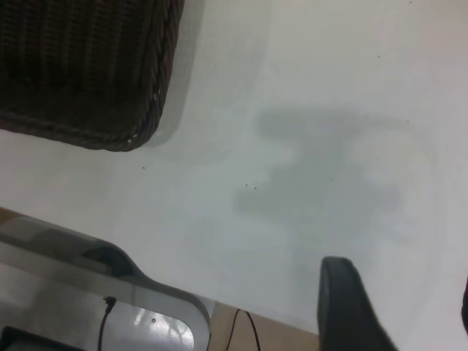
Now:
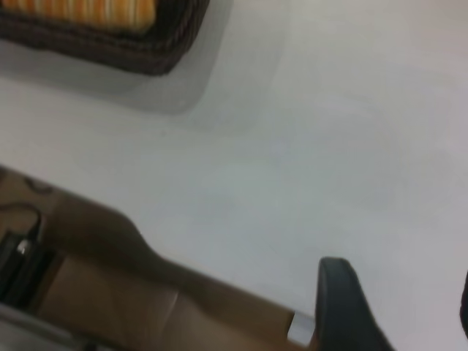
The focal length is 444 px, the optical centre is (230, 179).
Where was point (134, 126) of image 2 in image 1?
[114, 160]
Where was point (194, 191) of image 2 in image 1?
[179, 222]
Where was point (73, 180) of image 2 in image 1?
[66, 217]
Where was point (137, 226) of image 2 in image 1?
[130, 257]
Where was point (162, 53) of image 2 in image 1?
[127, 142]
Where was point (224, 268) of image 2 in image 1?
[210, 289]
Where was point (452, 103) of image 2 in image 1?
[436, 117]
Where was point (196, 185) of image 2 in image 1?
[179, 217]
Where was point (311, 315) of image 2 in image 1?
[285, 324]
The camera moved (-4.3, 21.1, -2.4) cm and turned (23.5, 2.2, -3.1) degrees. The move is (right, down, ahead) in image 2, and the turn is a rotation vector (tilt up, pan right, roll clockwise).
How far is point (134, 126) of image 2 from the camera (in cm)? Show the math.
Match in image 1: (114, 160)
Lens distortion: small
With the camera's turn undone = (114, 160) rotated by (-23.5, -2.2, 3.1) degrees = (83, 343)
Parallax in y = 343 - 126 = 217 px
Pixels from centre = 343 - 179 = 164 px
Depth = (focal length * move down - pixels from centre * move ahead) / parallax = (444 * 21.1 - 164 * (-2.4)) / 217 = (9368.4 - (-393.6)) / 217 = 9762 / 217 = 45.0 cm
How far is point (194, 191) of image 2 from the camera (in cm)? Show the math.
Match in image 1: (179, 222)
Lens distortion: small
With the camera's turn undone = (179, 222) rotated by (-23.5, -2.2, 3.1) degrees = (145, 422)
Parallax in y = 422 - 191 = 231 px
Pixels from centre = 422 - 179 = 243 px
Depth = (focal length * move down - pixels from centre * move ahead) / parallax = (444 * 21.1 - 243 * (-2.4)) / 231 = (9368.4 - (-583.2)) / 231 = 9951.6 / 231 = 43.1 cm
